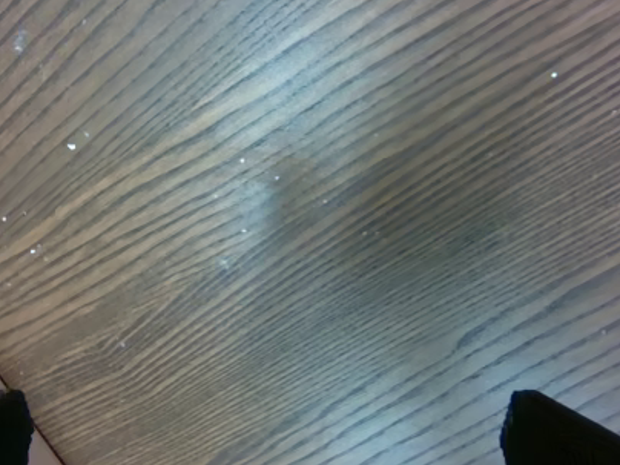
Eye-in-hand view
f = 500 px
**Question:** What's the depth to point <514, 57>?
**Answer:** ~22.4 centimeters.

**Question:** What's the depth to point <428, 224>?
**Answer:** ~24.3 centimeters.

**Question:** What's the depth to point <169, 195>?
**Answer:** ~24.8 centimeters.

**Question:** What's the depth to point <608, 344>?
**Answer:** ~25.1 centimeters.

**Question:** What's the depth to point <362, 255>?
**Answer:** ~24.8 centimeters.

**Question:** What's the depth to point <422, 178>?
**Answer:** ~23.8 centimeters.

